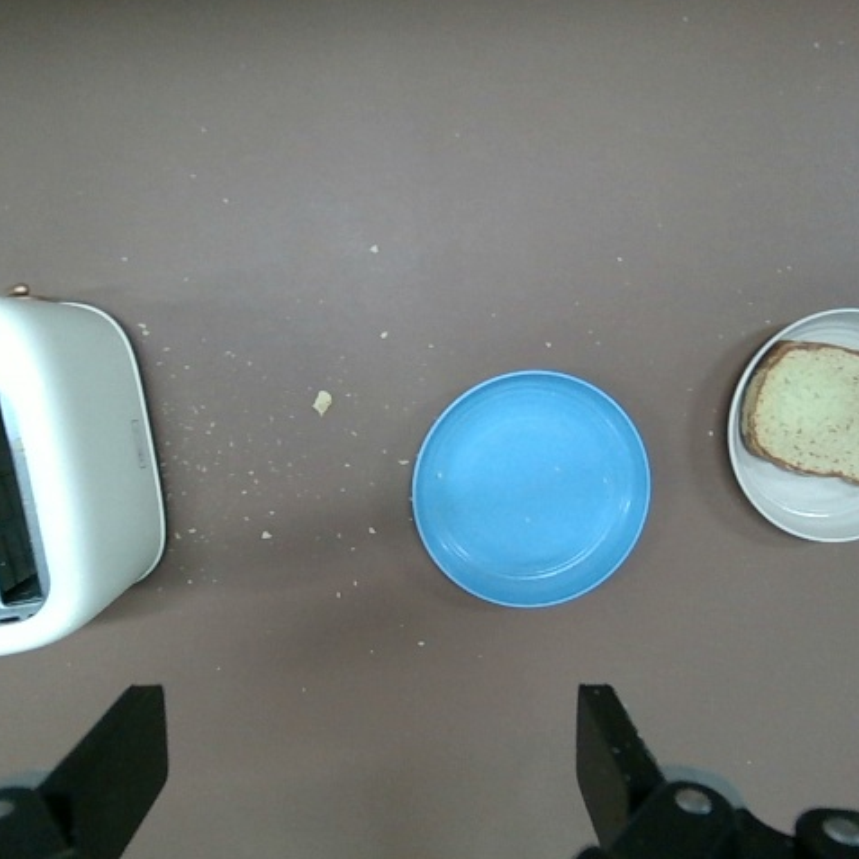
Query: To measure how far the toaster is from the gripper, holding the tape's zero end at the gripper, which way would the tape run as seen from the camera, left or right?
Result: Left.
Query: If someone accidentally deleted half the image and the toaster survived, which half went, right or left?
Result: Right.
